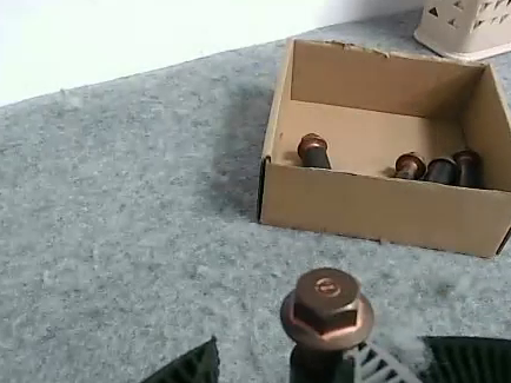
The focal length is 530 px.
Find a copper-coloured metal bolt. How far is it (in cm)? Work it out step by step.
Location: (325, 314)
Opposite edges: (288, 334), (359, 292)
Size in pixels = sqrt((359 - 288)**2 + (334 - 292)**2) = 82 px
Real size ~ 1.9 cm
Depth = focal length * real size / size in pixels = 530 * 1.9 / 82 = 12.3 cm
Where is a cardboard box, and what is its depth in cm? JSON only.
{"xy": [378, 105], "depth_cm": 46.7}
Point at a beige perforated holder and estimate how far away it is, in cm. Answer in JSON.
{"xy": [469, 22], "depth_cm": 52.0}
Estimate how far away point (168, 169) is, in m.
0.39
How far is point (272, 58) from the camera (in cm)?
50.9
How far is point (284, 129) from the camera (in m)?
0.44
